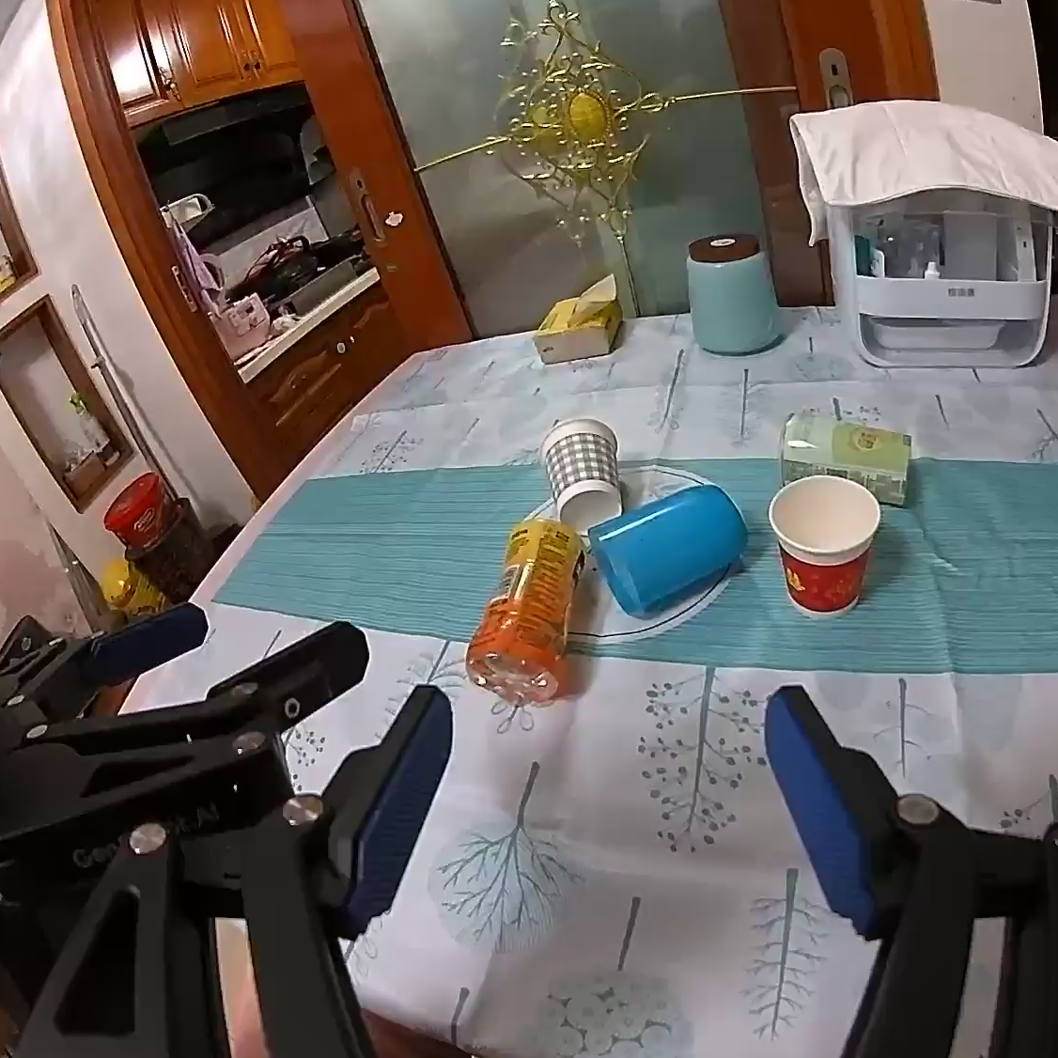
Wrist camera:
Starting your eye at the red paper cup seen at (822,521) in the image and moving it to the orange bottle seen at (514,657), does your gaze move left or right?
left
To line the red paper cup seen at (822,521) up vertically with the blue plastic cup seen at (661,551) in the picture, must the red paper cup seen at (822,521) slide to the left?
yes
